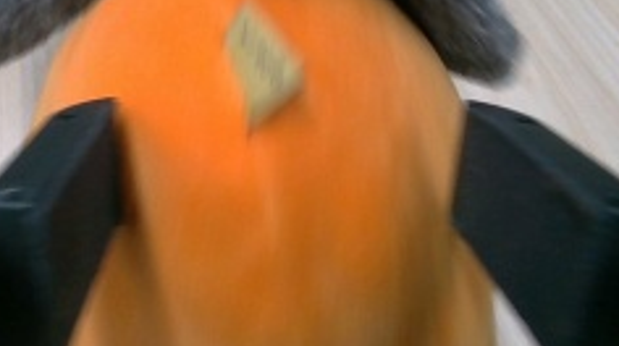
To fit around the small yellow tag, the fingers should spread 0.4 inches.
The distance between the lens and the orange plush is 4.1 inches.
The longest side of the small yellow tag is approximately 0.8 inches.
